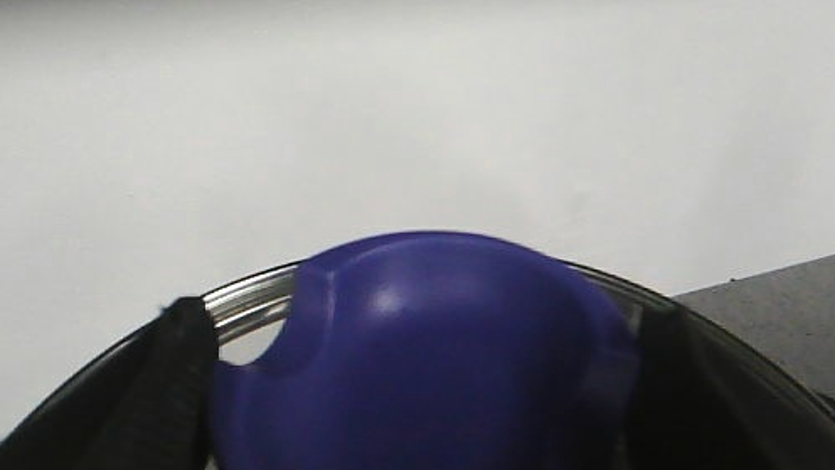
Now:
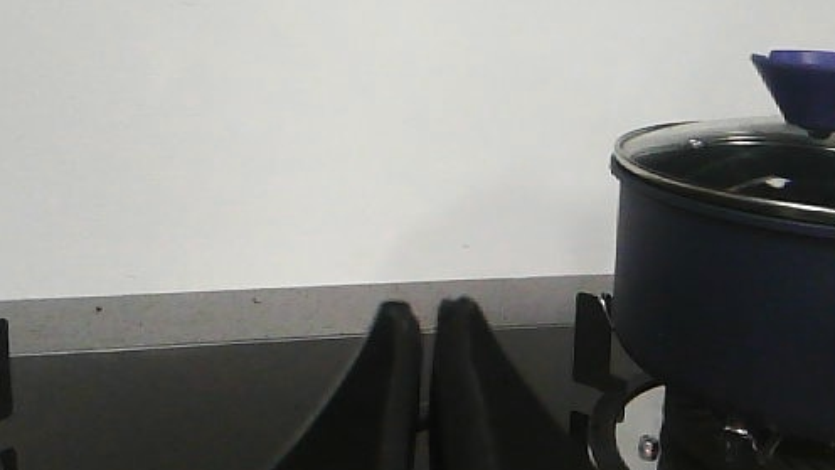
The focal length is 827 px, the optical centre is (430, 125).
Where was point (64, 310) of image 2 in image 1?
out of view
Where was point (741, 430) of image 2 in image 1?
out of view
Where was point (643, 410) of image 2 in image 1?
out of view
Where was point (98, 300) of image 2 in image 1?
out of view
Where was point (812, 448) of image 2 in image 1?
out of view
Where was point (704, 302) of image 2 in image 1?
out of view
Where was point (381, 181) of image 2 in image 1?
hidden
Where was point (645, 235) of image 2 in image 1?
out of view
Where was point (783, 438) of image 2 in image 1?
out of view
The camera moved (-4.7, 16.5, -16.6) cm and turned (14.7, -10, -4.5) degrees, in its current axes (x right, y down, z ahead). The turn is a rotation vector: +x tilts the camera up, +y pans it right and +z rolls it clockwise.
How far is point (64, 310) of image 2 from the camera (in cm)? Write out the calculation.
Match in image 1: out of view, so can't triangulate
Estimated depth ≈ 55.3 cm
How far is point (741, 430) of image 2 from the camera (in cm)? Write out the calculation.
Match in image 1: out of view, so can't triangulate
Estimated depth ≈ 31.8 cm
